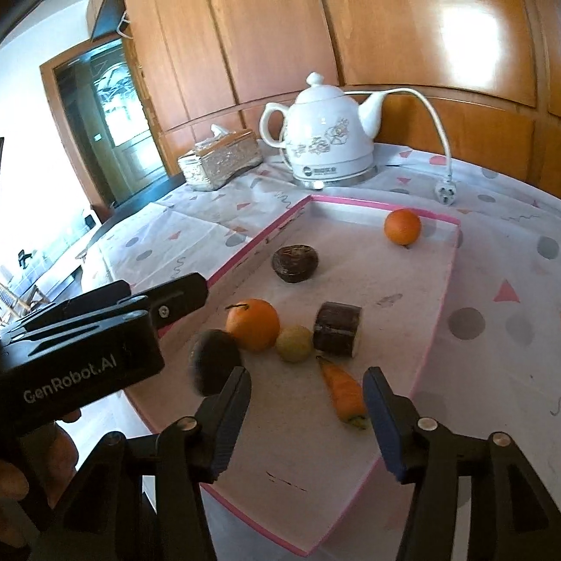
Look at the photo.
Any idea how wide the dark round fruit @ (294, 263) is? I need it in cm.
about 4.3 centimeters
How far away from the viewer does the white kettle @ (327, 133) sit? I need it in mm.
about 338 millimeters
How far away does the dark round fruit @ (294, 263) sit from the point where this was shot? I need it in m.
about 0.236 meters
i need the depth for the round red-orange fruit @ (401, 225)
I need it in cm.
about 24.0 centimeters
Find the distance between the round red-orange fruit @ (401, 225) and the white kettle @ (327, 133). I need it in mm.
about 209 millimeters
